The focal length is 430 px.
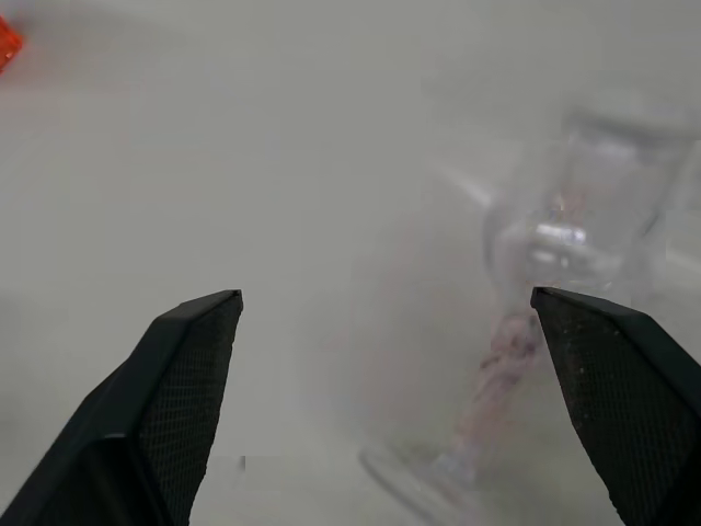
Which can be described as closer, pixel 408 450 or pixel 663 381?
pixel 663 381

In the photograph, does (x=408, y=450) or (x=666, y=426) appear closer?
(x=666, y=426)

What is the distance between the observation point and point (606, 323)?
7.7 cm

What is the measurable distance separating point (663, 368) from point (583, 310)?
0.067ft

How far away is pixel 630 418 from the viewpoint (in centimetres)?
7.0

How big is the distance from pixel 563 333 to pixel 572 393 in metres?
0.012

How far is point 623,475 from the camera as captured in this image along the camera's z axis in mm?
71

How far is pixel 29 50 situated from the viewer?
12.42 inches

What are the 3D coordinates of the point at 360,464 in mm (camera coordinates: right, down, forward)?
(7, 85, 183)

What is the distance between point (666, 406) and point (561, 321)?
0.031 metres

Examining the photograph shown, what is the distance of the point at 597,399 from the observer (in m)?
0.078

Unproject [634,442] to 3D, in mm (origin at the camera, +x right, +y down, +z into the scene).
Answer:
(47, 29, 69)

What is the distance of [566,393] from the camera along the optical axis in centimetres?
8.9

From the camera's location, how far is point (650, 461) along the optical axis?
2.59 inches

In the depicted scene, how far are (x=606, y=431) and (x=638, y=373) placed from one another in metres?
0.014

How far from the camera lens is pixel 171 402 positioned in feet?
0.214

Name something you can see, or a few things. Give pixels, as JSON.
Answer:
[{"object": "pale table", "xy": [219, 163]}, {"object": "clear wine glass", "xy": [559, 252]}]
